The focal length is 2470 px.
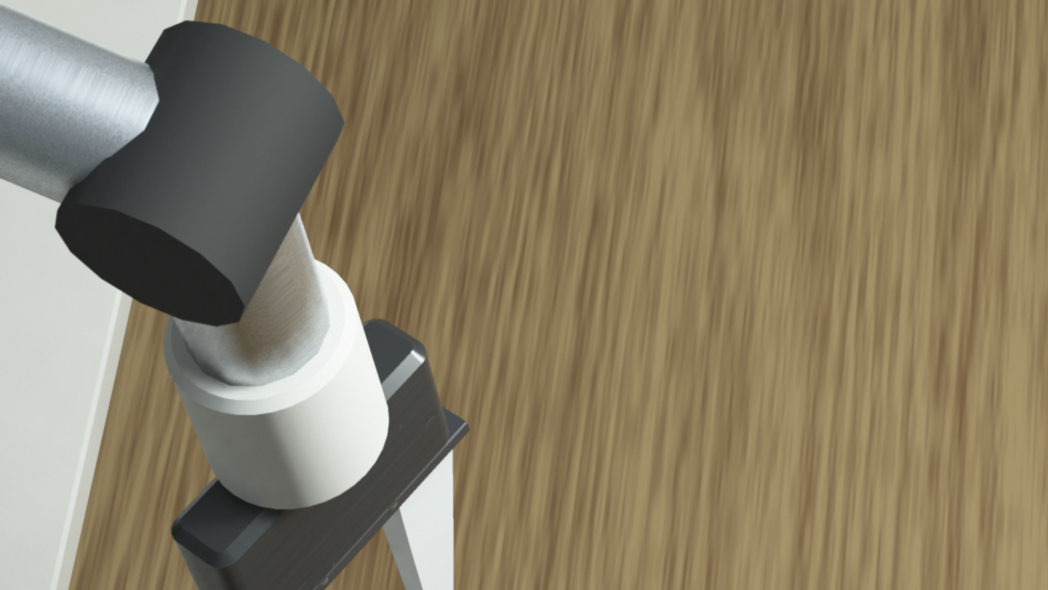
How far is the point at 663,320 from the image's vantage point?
5.799 ft

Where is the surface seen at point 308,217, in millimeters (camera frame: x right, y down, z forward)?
(-156, -56, 1794)

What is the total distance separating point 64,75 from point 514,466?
1.111 meters

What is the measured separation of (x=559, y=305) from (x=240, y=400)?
1.085 meters

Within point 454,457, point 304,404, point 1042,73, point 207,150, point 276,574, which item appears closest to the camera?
point 207,150

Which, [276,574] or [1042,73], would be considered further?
[1042,73]

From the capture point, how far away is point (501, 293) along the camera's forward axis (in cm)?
177.3

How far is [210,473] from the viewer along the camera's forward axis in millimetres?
1706

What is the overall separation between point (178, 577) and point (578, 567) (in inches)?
10.67

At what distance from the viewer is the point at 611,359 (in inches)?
69.01

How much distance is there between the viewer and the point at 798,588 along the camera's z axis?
1684 mm

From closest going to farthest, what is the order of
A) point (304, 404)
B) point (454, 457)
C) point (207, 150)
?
point (207, 150), point (304, 404), point (454, 457)

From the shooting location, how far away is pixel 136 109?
62.7 cm

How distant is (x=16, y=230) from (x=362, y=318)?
65.8 cm

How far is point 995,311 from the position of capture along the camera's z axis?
70.03 inches

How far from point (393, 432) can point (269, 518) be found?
54mm

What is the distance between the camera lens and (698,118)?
1.840 m

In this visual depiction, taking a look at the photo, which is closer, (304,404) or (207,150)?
(207,150)

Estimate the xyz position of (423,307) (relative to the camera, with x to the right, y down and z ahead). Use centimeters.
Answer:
(-7.2, 0.9, 176.6)

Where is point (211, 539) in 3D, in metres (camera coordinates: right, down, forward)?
(-0.093, 0.072, 0.733)

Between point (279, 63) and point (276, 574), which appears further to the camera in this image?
point (276, 574)

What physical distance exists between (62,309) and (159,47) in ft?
1.544

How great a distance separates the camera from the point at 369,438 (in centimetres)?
72.9
